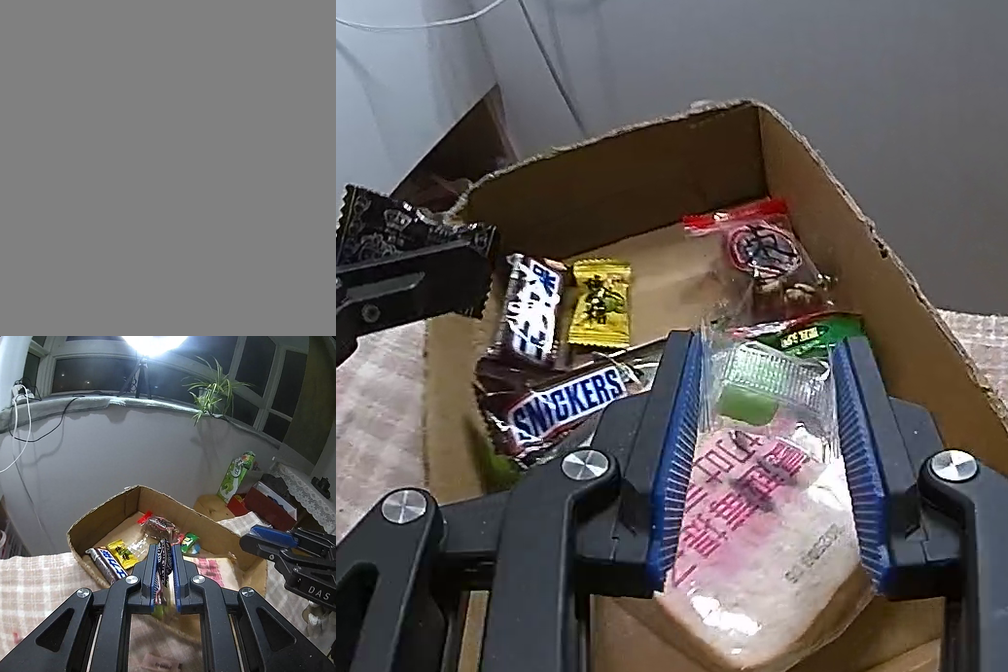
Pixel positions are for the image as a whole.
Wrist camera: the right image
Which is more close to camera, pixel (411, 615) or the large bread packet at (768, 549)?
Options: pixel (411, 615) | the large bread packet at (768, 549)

pixel (411, 615)

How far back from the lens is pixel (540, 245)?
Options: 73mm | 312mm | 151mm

312mm

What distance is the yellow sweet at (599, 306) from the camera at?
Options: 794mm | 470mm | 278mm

278mm

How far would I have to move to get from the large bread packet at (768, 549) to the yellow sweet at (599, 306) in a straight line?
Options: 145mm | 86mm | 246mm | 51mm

145mm

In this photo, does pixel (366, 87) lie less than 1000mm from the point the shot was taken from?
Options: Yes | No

Yes

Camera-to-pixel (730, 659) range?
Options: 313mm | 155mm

155mm

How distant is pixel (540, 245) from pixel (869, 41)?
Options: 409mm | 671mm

409mm

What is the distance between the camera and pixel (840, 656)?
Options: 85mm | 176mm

176mm

